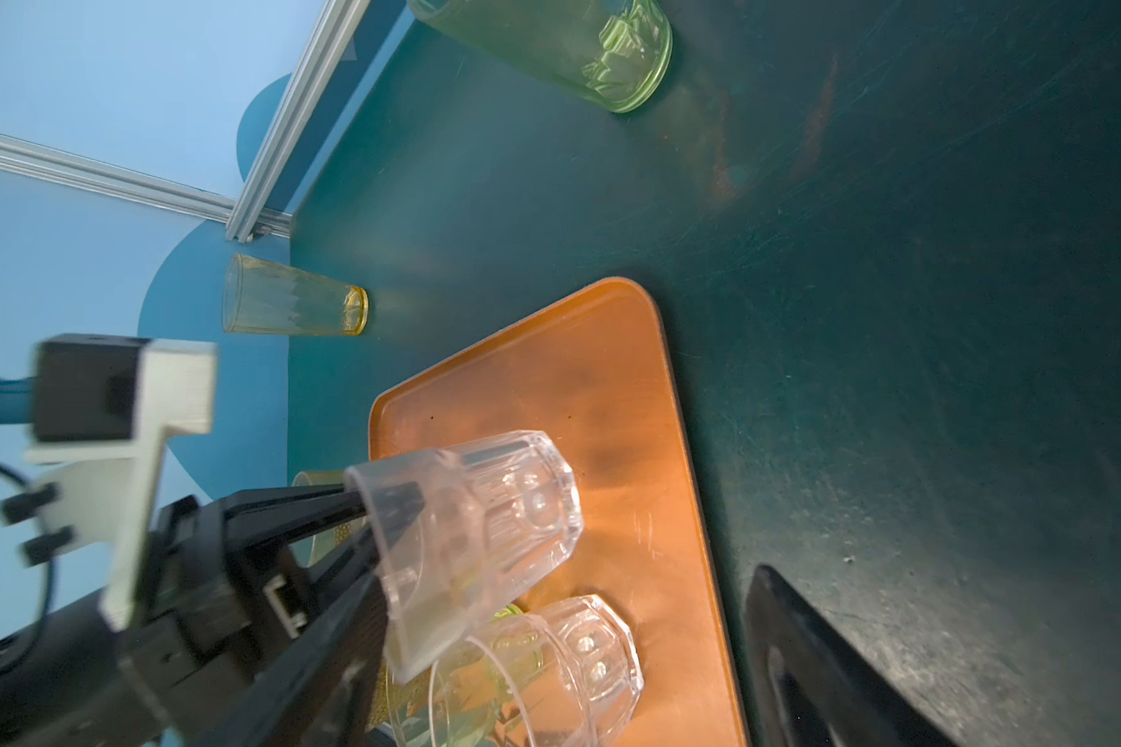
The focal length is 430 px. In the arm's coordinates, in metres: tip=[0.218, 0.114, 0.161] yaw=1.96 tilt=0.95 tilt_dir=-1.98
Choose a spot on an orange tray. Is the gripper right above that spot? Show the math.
Orange tray: at (570, 374)
Where the gripper would land: (776, 500)
Offset right in the image: about -0.126 m
Offset up in the image: about 0.065 m
Image right, in the arm's axes = (cos(yaw), sin(yaw)) = (cos(1.96), sin(1.96)) = (-0.379, 0.925)
Image up, in the arm's axes = (-sin(yaw), cos(yaw)) = (-0.925, -0.379)
Move = offset right * image right + offset up * image up = -0.126 * (-0.379, 0.925) + 0.065 * (-0.925, -0.379) = (-0.012, -0.141) m
Target = tip + move = (0.218, 0.114) + (-0.012, -0.141) = (0.206, -0.027) m
Length of the move = sqrt((-0.012)^2 + (-0.141)^2) = 0.142 m
Lined up (within 0.02 m)? 0.142 >= 0.02, so no
